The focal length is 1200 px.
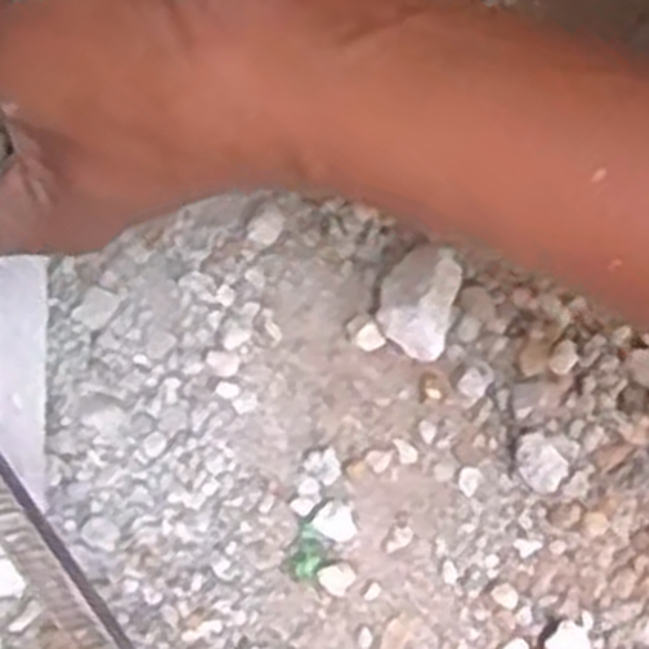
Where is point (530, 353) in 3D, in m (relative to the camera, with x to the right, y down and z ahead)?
(0.077, 0.011, 0.451)

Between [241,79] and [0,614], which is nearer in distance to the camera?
[241,79]

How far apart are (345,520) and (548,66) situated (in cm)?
23.2

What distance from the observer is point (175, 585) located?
0.42 metres

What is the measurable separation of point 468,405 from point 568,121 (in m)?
0.22

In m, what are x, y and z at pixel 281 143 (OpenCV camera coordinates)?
(-0.009, -0.039, 0.257)

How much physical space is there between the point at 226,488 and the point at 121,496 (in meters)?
0.04

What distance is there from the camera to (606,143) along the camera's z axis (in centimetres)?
23.7

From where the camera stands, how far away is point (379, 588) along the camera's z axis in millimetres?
435

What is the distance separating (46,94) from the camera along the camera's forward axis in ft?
0.85

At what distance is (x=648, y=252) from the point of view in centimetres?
23.2

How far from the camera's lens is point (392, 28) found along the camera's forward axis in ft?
0.84

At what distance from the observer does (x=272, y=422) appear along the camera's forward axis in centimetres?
45.2

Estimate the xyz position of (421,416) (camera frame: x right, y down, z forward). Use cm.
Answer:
(3.6, 3.4, 45.2)

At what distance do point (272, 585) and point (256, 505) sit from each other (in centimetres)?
2.8

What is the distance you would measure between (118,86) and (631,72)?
0.11 metres

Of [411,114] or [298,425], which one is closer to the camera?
[411,114]

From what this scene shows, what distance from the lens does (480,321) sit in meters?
0.46

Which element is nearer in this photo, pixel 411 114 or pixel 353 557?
pixel 411 114

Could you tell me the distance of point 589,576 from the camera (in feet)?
1.43
